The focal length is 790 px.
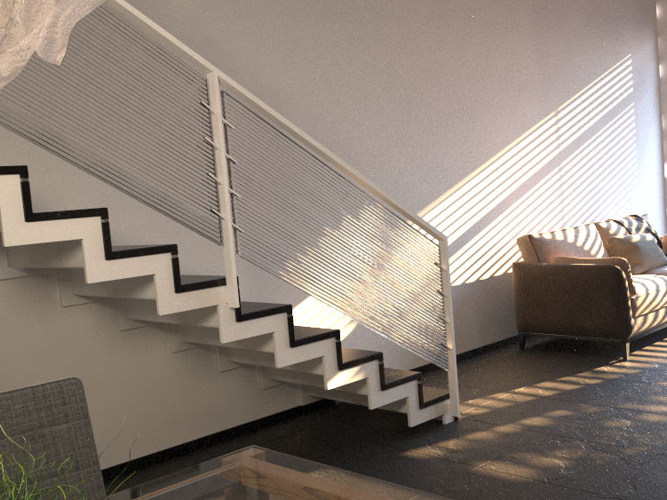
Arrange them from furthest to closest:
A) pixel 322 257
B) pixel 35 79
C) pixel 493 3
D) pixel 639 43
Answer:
pixel 639 43
pixel 493 3
pixel 322 257
pixel 35 79

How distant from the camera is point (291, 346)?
363 centimetres

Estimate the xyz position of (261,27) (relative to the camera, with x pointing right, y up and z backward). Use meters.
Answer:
(-0.43, 1.32, -4.69)

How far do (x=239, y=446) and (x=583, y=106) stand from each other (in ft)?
15.8

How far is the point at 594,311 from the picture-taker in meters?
5.68

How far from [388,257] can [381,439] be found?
101 cm

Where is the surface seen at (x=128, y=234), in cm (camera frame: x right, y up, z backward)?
(-106, 8, -405)

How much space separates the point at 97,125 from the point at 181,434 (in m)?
2.00

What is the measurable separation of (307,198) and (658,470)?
6.51 ft

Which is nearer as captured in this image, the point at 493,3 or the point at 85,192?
the point at 85,192

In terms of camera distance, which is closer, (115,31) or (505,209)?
(115,31)

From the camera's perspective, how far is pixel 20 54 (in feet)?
3.61

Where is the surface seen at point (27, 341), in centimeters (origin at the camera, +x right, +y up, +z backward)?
(-144, -43, -367)

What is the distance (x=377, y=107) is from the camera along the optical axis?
5.40 m

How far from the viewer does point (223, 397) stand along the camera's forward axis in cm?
446

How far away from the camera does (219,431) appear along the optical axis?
444 cm

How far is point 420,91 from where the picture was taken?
572 centimetres

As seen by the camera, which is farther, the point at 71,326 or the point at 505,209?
the point at 505,209

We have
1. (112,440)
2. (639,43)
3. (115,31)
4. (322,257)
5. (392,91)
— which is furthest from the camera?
(639,43)

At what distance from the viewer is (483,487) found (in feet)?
11.4

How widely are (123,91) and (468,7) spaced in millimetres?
3862

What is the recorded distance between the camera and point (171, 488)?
5.66 feet

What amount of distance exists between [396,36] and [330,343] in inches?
104
